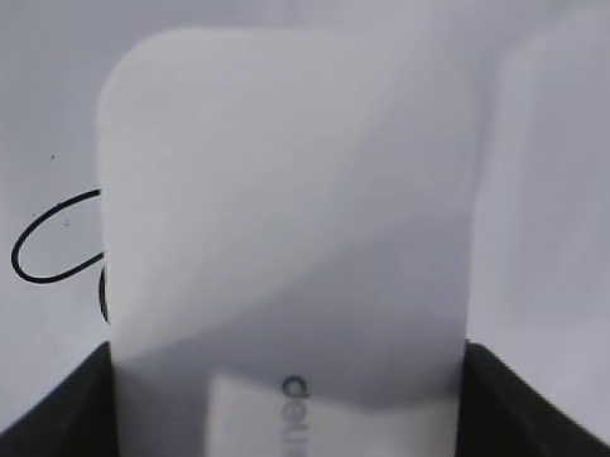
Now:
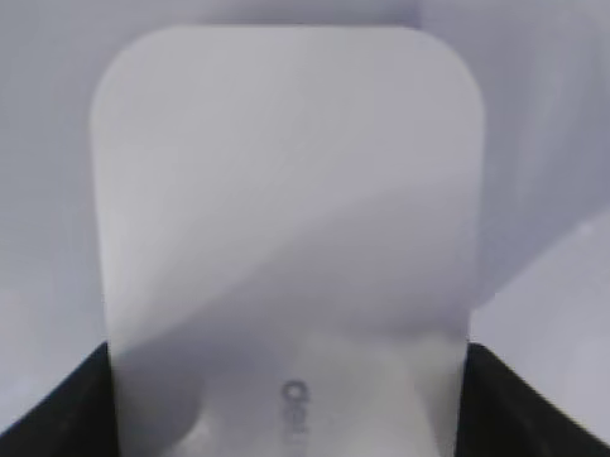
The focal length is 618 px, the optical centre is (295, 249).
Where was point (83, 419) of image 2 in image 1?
on the gripper
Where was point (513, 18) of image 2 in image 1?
[387, 29]
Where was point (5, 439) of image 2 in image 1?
on the gripper
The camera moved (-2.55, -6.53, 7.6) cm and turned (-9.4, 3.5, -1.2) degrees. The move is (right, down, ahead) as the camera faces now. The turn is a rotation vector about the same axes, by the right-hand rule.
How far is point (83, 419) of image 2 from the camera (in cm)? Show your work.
Same point in image 1: it moves with the camera, so can't triangulate
Estimated depth ≈ 8.8 cm
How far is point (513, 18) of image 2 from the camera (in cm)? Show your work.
Same point in image 1: (387, 29)
Lens distortion: small
With the camera's turn undone = (387, 29) rotated by (9.4, -3.5, 1.2) degrees = (360, -89)
Disparity in x = 360 - 513 = -153 px
Pixels from centre = 360 - 295 = 65 px
Depth = (focal length * move right - pixels from centre * move ahead) / disparity = (618 * (-2.55) - 65 * 7.6) / (-153) = (-1575.9 - 494) / (-153) = -2069.9 / (-153) = 13.5 cm
